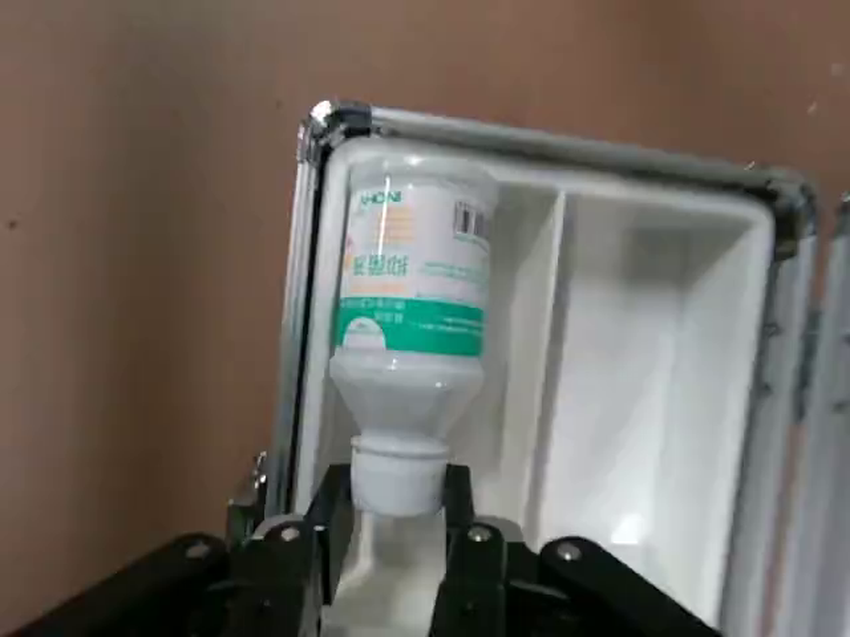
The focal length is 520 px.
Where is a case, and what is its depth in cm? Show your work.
Position in the image: (635, 414)
Opposite edges: (541, 543), (604, 143)
Size in pixels = sqrt((604 - 541)**2 + (543 - 143)**2) = 405 px
Real size ~ 14.5 cm
Distance from the camera = focal length * real size / size in pixels = 520 * 14.5 / 405 = 18.6 cm
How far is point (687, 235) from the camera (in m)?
0.184
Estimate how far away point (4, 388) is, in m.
0.250
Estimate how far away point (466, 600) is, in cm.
8.1
